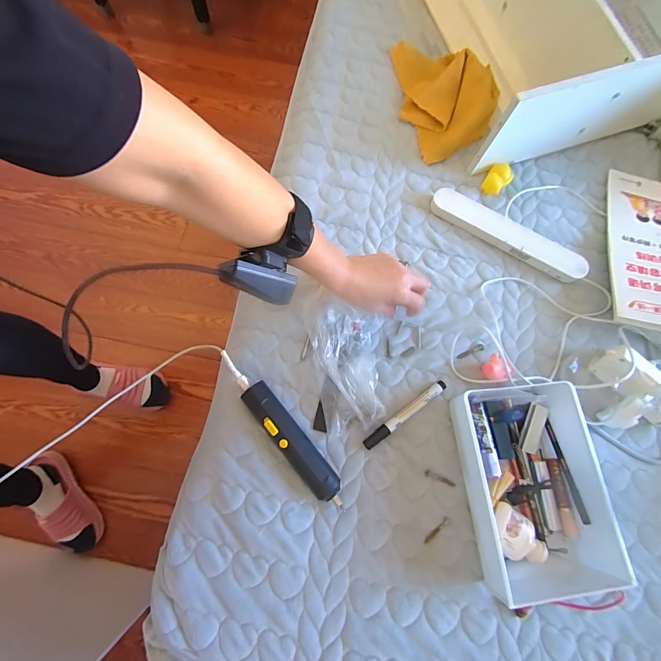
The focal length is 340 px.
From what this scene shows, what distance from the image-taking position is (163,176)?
215mm

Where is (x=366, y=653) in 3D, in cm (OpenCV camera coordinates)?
(3.9, 35.4, 36.8)

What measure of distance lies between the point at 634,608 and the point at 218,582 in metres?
0.496

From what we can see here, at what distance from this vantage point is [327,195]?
52.8 cm

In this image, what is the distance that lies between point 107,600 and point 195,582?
479 millimetres

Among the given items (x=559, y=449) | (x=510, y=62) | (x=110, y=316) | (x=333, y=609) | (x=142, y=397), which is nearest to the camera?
(x=333, y=609)

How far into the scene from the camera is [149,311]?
37.01 inches

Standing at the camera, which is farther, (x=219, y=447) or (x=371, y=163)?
(x=371, y=163)

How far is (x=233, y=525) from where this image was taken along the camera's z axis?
397 millimetres

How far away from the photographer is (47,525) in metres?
0.740

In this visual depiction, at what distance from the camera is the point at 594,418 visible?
46.9 centimetres

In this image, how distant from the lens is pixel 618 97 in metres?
0.497

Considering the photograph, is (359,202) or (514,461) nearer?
(514,461)

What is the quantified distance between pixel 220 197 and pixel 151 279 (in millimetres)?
846

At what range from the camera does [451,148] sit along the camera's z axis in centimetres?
57.2

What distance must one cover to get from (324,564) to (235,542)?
0.352ft

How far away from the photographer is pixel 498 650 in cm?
38.3

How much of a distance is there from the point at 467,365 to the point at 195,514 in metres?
0.403

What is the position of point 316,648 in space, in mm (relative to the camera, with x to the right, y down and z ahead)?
(-15, 345, 365)

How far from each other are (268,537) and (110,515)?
0.654 metres

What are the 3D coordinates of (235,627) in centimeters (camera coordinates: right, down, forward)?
(-10.4, 32.5, 36.7)

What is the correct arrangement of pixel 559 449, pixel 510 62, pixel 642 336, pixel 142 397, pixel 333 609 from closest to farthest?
pixel 333 609, pixel 559 449, pixel 642 336, pixel 510 62, pixel 142 397

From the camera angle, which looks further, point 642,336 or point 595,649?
point 642,336
